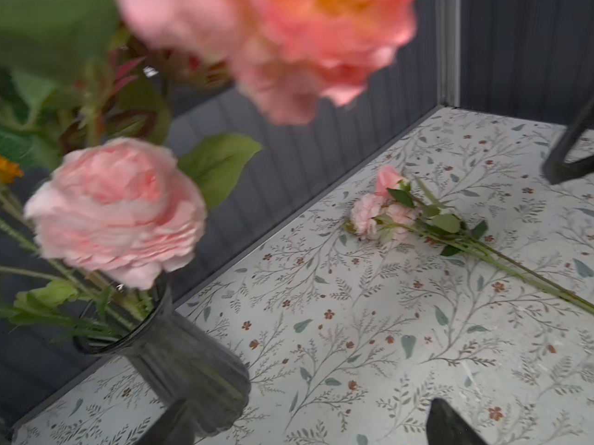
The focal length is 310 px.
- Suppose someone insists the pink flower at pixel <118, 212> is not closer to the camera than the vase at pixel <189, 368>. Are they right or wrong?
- wrong
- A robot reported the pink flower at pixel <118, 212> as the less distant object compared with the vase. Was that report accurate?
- yes
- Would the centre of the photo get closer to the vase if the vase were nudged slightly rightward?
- yes
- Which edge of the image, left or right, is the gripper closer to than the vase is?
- right
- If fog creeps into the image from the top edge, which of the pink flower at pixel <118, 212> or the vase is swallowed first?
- the pink flower
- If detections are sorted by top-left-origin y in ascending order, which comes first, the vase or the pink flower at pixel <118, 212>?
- the pink flower
